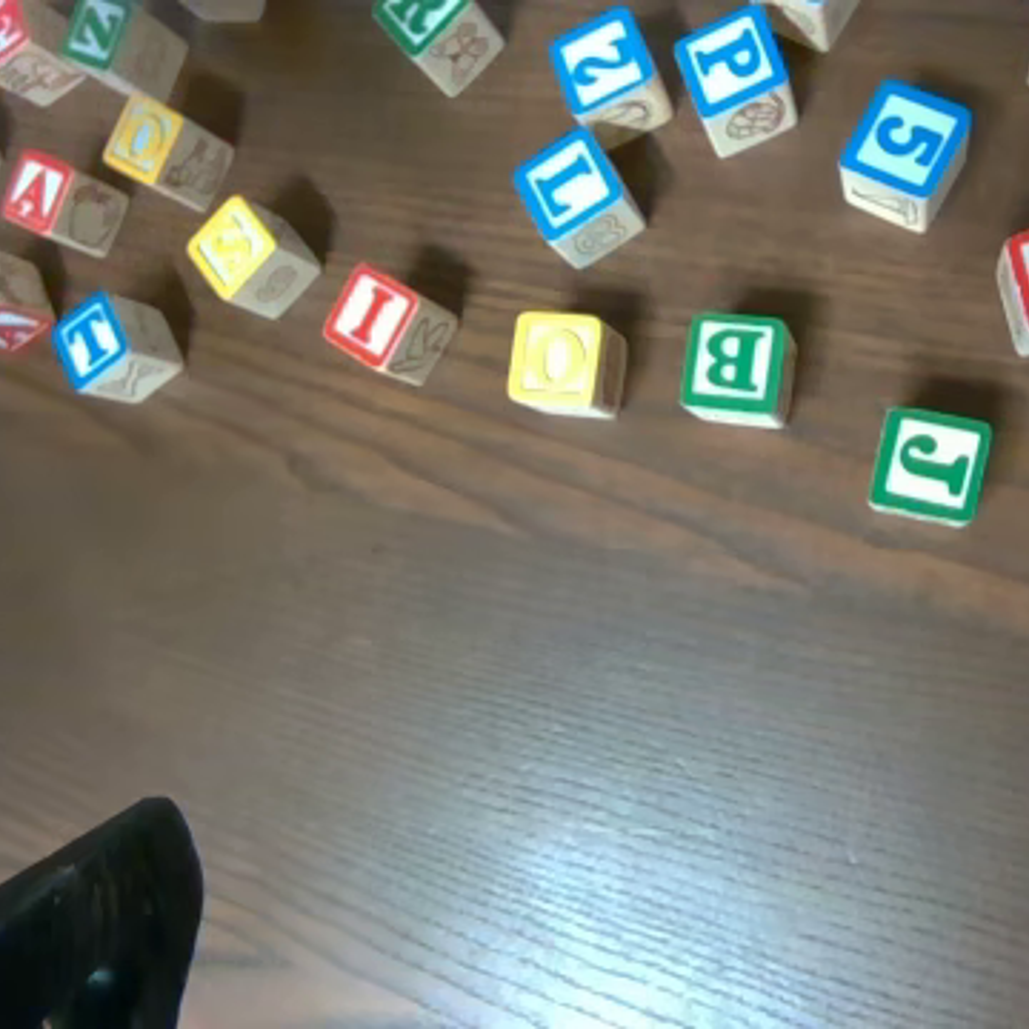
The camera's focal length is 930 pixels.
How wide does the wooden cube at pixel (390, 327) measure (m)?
Approximately 0.029 m
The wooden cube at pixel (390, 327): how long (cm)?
Approximately 4.0 cm
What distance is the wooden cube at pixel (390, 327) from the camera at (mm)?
Approximately 322 mm
